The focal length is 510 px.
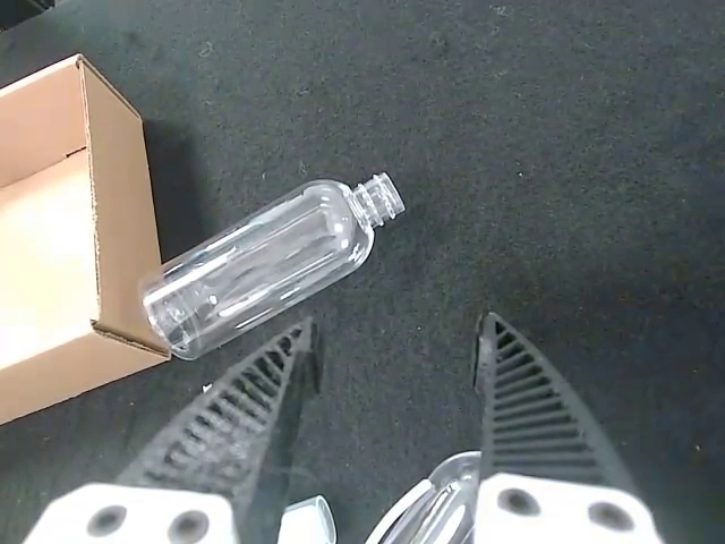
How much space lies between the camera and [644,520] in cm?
7.1

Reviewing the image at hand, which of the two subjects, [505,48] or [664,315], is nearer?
[664,315]

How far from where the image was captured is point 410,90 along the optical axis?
262 millimetres

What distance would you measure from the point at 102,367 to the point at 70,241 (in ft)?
0.316

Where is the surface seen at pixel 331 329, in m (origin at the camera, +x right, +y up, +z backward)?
(-0.011, -0.028, -0.224)

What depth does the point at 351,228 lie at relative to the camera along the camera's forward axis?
0.676 ft

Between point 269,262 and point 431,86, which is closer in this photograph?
point 269,262

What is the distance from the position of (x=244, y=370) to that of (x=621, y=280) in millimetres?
156

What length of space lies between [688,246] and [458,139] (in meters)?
0.105

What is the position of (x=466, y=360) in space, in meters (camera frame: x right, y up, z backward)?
(0.044, -0.038, -0.204)

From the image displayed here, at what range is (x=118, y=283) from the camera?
0.204 m

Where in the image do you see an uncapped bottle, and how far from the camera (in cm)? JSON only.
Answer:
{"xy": [266, 266], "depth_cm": 20.3}

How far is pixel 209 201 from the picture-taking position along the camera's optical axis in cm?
26.8

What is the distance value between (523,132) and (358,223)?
0.093 m

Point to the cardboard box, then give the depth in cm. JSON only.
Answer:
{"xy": [114, 193], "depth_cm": 23.2}

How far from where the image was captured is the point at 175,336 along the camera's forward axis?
0.654 feet

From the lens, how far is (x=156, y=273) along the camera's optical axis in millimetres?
211

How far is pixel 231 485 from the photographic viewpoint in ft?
0.275

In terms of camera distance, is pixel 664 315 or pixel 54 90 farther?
pixel 54 90
